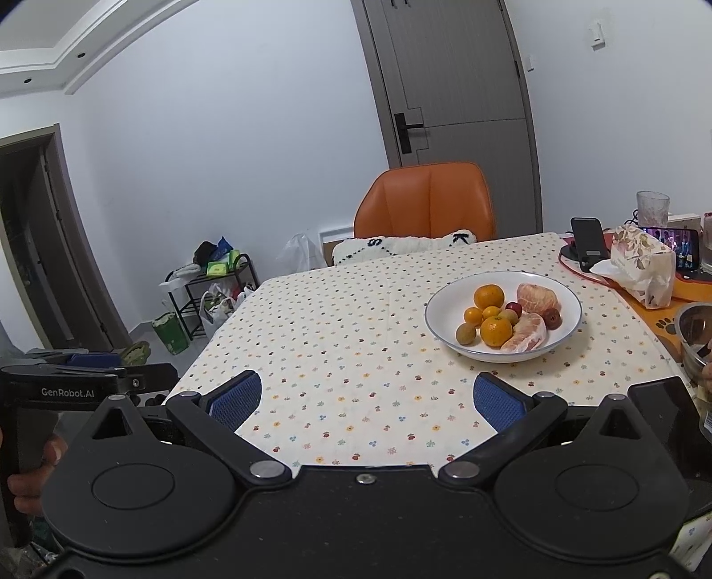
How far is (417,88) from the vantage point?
1.546m

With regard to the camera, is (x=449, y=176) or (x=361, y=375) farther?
(x=449, y=176)

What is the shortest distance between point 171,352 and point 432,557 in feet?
8.006

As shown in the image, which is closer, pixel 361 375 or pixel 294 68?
pixel 361 375

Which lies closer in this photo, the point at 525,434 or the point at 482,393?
the point at 525,434

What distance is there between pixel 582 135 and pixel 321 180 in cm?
140.1

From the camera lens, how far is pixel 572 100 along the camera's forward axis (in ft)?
3.420

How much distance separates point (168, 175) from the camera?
186.6cm

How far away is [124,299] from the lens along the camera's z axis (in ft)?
7.566

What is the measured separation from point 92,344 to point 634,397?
3537mm

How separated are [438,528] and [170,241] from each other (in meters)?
2.520

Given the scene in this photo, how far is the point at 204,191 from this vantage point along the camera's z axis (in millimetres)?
1905

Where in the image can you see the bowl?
[446,331]

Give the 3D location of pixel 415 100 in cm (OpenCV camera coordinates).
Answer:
(26.7, -105.3, 157.9)

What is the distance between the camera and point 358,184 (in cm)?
183.3

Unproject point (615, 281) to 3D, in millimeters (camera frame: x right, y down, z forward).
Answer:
(391, -20, 414)

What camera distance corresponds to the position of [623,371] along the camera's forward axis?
27.9cm

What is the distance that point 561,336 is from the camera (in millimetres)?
331
